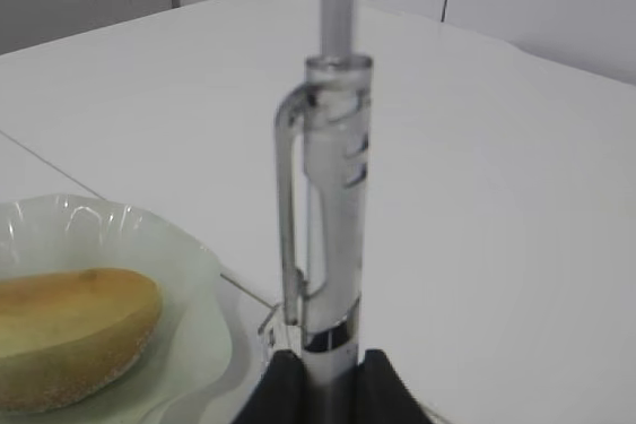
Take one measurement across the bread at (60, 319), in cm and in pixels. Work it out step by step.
Physical size: about 6.5 cm
Opposite edges: (55, 274), (70, 402)
Size in pixels = sqrt((70 - 55)^2 + (402 - 274)^2) = 129 px
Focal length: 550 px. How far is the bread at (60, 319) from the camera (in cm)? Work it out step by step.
Depth = focal length * physical size / size in pixels = 550 * 6.5 / 129 = 27.7 cm
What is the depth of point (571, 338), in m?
0.36
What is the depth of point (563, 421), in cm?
31.4
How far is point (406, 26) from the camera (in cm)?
81.4
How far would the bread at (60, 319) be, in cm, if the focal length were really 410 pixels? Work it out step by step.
Depth = focal length * physical size / size in pixels = 410 * 6.5 / 129 = 20.7 cm
